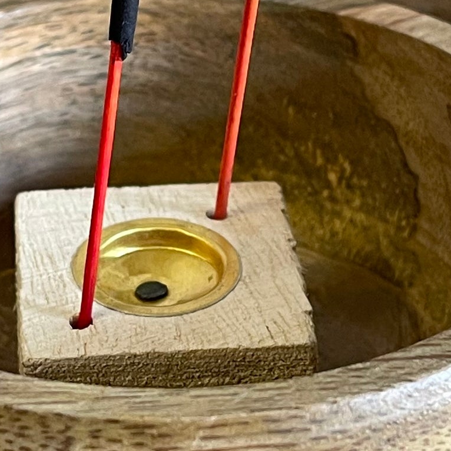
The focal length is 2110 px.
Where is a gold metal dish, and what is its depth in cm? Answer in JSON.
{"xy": [161, 265], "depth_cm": 27.4}
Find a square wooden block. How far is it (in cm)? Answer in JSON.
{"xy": [162, 338], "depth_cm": 25.2}
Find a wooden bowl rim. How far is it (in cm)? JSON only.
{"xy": [212, 403], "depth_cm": 20.4}
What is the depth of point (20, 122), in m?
0.294
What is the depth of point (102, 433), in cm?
20.2
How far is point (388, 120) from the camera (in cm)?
28.6
